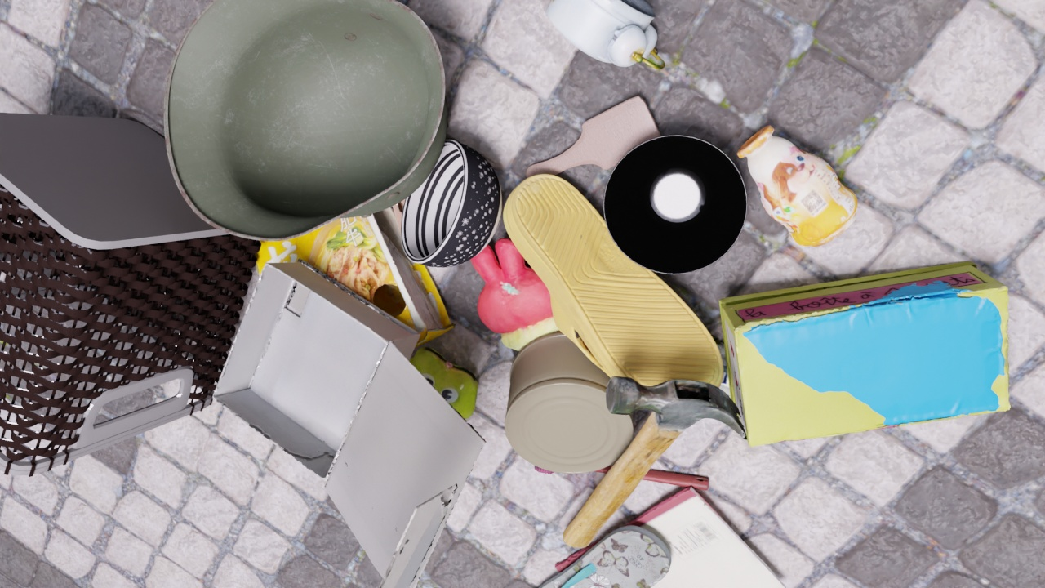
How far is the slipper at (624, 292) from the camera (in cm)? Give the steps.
Edges: (522, 180), (717, 385)
Physical size across the view: about 26.6 cm
Size in pixels = sqrt((717 - 522)^2 + (385 - 180)^2) = 283 px
Focal length: about 750 px
Depth = focal length * physical size / size in pixels = 750 * 26.6 / 283 = 70.5 cm
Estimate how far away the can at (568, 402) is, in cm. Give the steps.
Edges: (559, 333), (559, 473)
Physical size across the view: about 14.0 cm
Size in pixels = 473 - 333 = 140 px
Depth = focal length * physical size / size in pixels = 750 * 14.0 / 140 = 75.0 cm
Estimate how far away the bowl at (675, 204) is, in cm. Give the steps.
Edges: (603, 204), (746, 204)
Physical size across the view: about 13.0 cm
Size in pixels = 746 - 603 = 143 px
Depth = focal length * physical size / size in pixels = 750 * 13.0 / 143 = 68.2 cm
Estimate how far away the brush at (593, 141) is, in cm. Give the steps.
Edges: (528, 177), (641, 97)
Physical size across the view: about 13.1 cm
Size in pixels = sqrt((641 - 528)^2 + (177 - 97)^2) = 138 px
Depth = focal length * physical size / size in pixels = 750 * 13.1 / 138 = 71.2 cm
